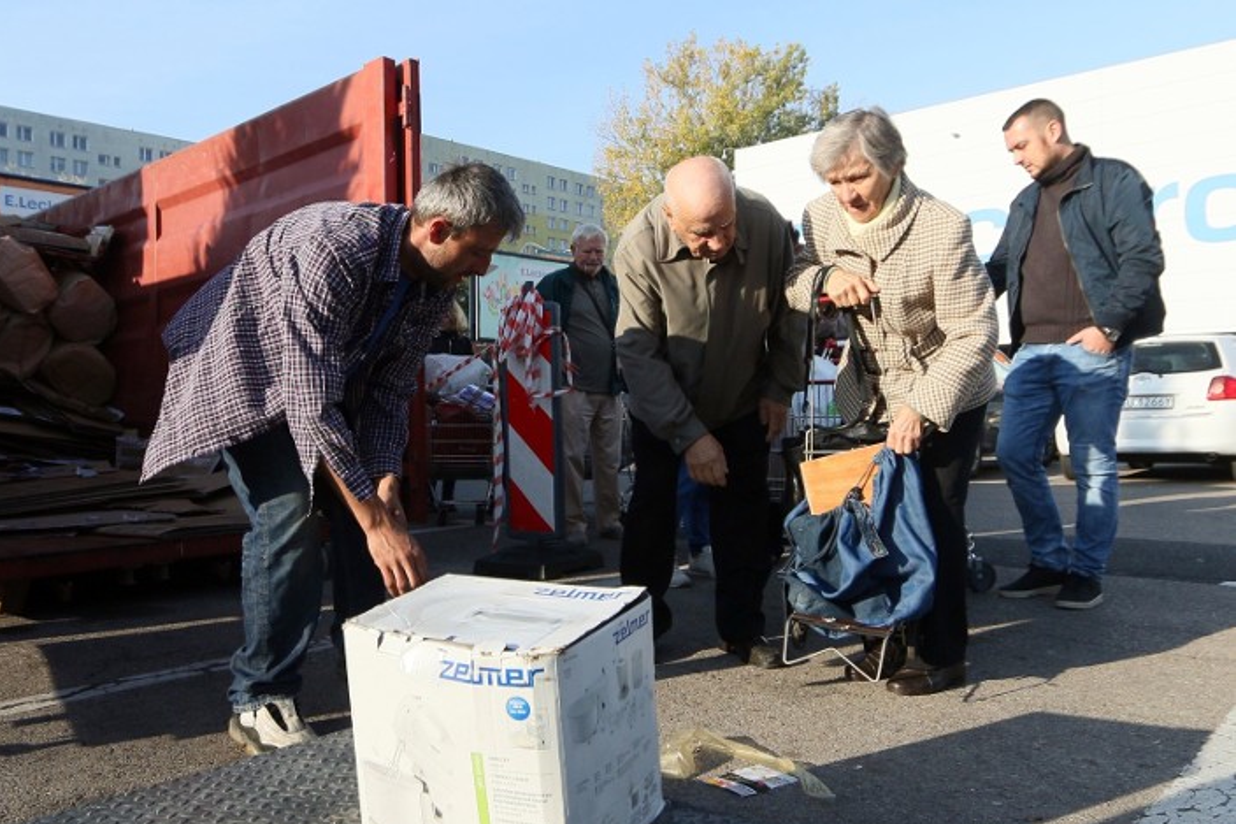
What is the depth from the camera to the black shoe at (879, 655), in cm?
360.9
